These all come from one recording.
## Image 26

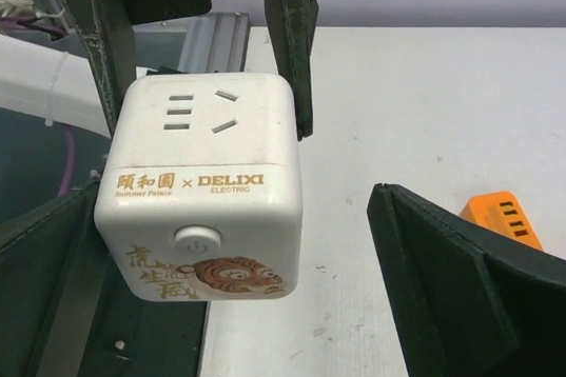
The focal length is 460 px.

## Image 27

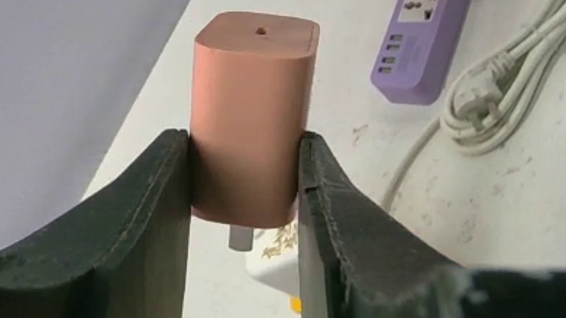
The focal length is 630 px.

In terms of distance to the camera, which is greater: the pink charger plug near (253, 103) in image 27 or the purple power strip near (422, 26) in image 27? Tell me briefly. The purple power strip lies farther out.
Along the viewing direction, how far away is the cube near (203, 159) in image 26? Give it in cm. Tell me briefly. About 12.3 cm from the camera.
